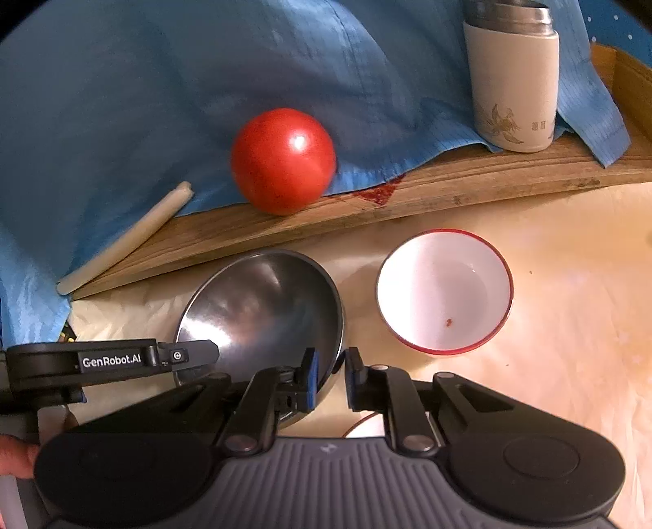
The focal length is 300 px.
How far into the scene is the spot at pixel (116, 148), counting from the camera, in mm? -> 204 mm.
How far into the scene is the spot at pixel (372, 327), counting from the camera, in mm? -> 212 mm.
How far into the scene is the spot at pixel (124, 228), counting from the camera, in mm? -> 275 mm.
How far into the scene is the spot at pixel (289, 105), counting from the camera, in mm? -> 185 mm.
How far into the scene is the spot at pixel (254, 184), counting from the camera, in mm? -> 187 mm.
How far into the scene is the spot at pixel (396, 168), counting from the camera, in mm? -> 195 mm.
